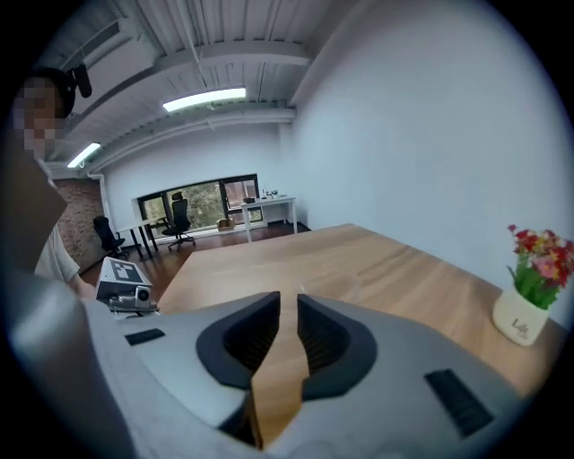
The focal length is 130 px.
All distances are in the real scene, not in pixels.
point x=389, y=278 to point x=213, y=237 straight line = 356 cm.
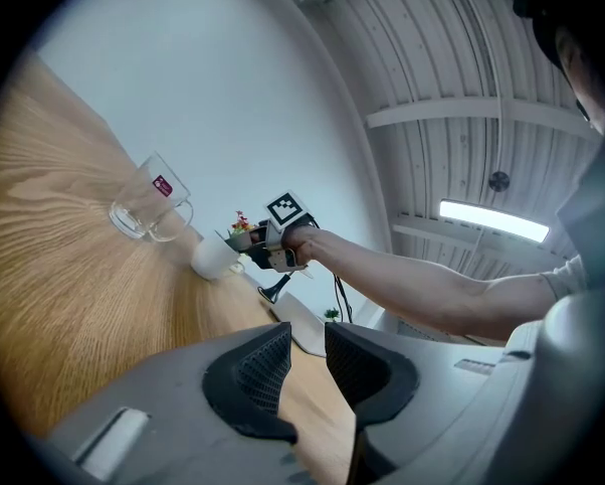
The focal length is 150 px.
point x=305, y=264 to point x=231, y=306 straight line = 17 cm.
